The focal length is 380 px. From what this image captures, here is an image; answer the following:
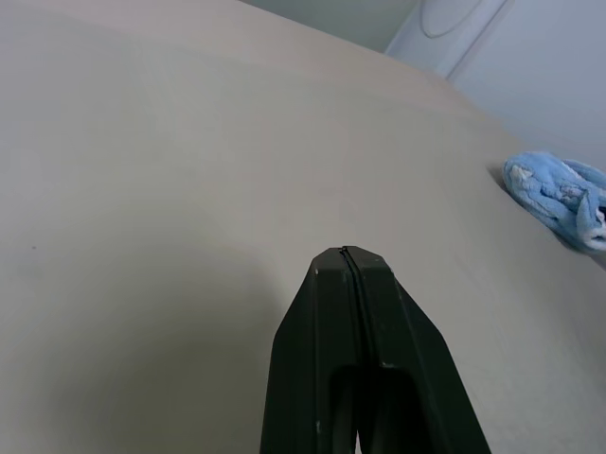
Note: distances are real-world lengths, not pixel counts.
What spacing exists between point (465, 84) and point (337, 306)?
3.148ft

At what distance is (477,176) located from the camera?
42.8cm

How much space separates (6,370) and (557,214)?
0.472 metres

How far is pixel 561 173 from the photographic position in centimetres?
40.9

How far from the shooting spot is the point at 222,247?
171mm

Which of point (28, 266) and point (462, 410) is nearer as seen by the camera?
point (462, 410)

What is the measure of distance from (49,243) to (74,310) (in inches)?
1.23

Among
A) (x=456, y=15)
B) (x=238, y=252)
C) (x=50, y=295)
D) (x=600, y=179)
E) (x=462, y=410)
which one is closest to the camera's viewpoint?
(x=462, y=410)

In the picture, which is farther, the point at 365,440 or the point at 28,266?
the point at 28,266

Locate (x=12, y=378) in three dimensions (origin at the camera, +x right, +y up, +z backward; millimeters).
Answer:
(-84, -43, -106)

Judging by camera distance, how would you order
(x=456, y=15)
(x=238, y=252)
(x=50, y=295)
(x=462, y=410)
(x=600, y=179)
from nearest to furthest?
(x=462, y=410)
(x=50, y=295)
(x=238, y=252)
(x=600, y=179)
(x=456, y=15)

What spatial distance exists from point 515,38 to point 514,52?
0.031 m

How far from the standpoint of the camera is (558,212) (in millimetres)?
402

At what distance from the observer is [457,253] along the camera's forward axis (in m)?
0.273

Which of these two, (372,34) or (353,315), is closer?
(353,315)

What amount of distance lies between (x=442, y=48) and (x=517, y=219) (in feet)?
2.174

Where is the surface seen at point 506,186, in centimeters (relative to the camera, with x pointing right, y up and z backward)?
(24.6, 5.1, -45.0)

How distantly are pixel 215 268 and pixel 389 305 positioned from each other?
0.107 m

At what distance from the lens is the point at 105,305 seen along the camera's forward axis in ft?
0.431

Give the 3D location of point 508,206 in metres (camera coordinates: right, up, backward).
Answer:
(0.227, 0.024, -0.409)

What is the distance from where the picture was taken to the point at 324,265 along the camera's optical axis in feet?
0.254

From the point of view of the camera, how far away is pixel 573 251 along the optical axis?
39.9cm

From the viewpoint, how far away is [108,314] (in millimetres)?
129
